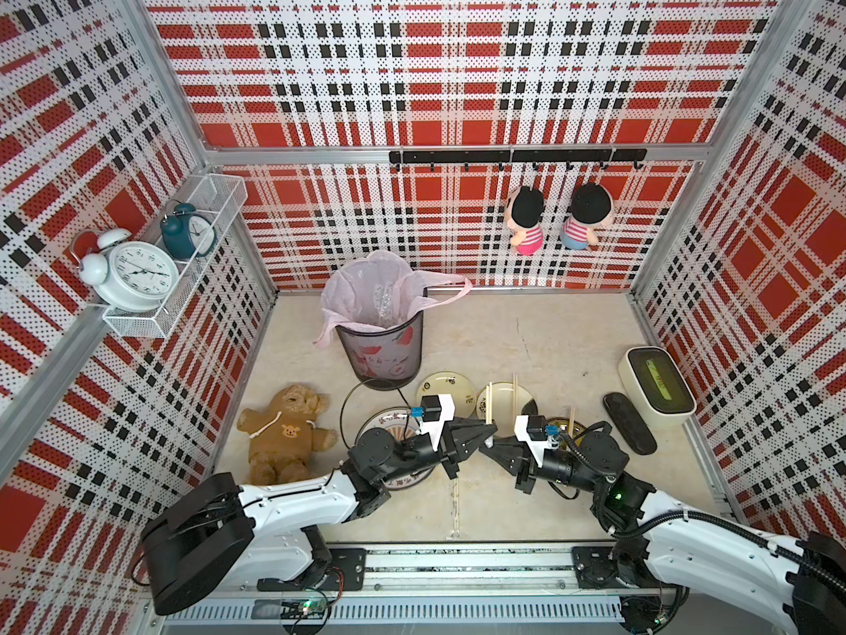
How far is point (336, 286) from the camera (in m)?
0.89
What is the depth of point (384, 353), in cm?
87.6
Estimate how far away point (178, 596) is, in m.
0.41
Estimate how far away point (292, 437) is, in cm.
85.3
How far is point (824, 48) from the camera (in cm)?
67.1
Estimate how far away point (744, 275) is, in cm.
85.0
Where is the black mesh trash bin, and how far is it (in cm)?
(391, 358), 89.6 cm
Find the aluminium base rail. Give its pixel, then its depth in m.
(410, 589), 0.742 m
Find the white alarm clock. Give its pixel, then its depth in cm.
(126, 275), 62.3 cm
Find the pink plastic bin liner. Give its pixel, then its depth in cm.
(372, 291), 97.7 cm
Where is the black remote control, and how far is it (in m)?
(632, 425), 0.915 m
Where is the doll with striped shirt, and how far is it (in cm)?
(591, 205), 93.3 cm
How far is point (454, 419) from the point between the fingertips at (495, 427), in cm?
7.0
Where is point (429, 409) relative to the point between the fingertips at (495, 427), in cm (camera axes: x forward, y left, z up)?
-8.2, 10.8, 4.7
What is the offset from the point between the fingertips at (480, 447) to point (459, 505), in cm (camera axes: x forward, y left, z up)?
12.6, 3.1, -16.3
